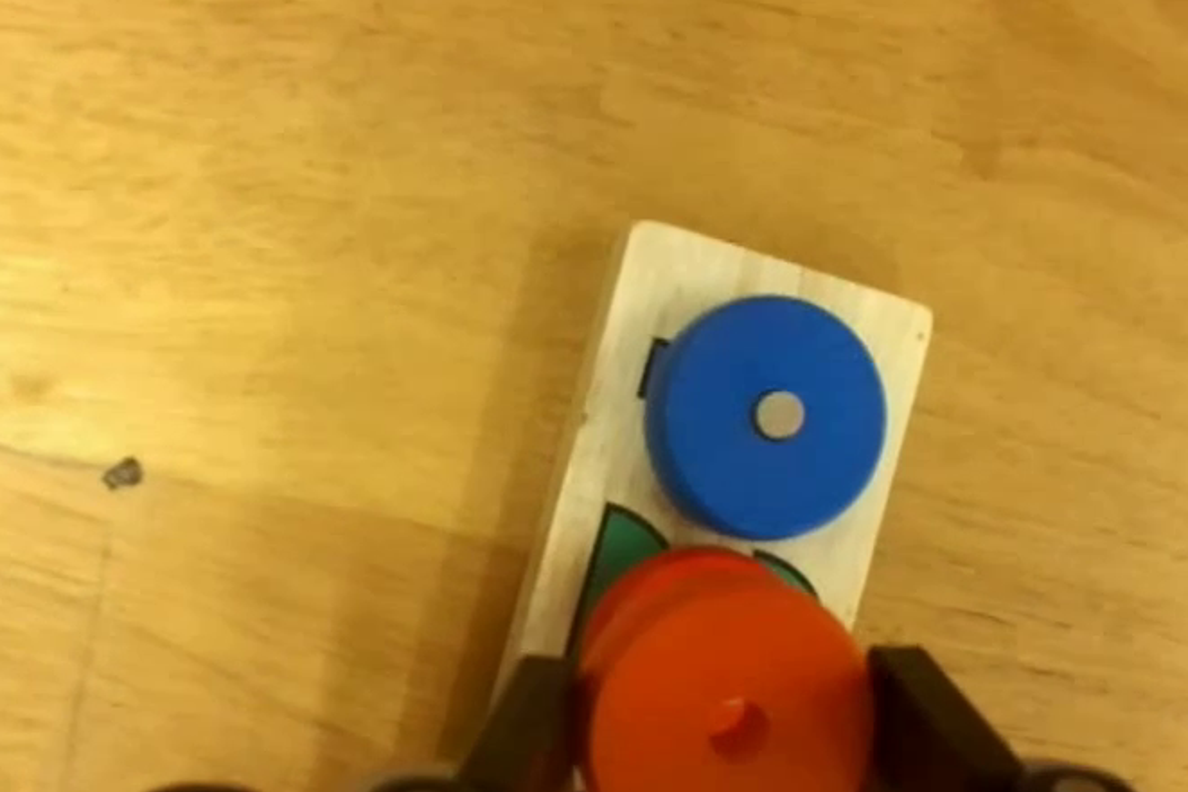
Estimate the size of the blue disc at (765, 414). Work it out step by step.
True size ≈ 3.7 cm
Edge pixels: (765, 297), (765, 539)
Apparent size = 539 − 297 = 242 px
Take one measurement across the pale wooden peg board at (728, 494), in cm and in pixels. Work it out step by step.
True size ≈ 5.3 cm
Edge pixels: (564, 447), (875, 537)
Apparent size = √((875 − 564)² + (537 − 447)²) = 324 px
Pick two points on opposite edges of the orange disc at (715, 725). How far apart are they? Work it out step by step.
True size ≈ 3.4 cm
Edge pixels: (590, 729), (872, 720)
Apparent size = √((872 − 590)² + (729 − 720)²) = 282 px
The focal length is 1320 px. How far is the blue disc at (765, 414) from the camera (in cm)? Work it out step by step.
Depth = focal length × true size ÷ apparent size = 1320 × 3.7 ÷ 242 = 20.2 cm
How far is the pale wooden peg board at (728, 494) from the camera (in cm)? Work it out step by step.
Depth = focal length × true size ÷ apparent size = 1320 × 5.3 ÷ 324 = 21.6 cm
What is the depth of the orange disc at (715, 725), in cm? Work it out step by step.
Depth = focal length × true size ÷ apparent size = 1320 × 3.4 ÷ 282 = 15.9 cm
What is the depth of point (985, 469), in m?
0.231
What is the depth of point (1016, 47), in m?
0.226
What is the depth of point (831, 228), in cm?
22.4
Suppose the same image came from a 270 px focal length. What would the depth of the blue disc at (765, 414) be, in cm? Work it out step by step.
Depth = focal length × true size ÷ apparent size = 270 × 3.7 ÷ 242 = 4.1 cm
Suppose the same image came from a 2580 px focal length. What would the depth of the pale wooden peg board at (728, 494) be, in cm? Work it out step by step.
Depth = focal length × true size ÷ apparent size = 2580 × 5.3 ÷ 324 = 42.2 cm
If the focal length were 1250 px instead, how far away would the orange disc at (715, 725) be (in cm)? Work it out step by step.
Depth = focal length × true size ÷ apparent size = 1250 × 3.4 ÷ 282 = 15.1 cm
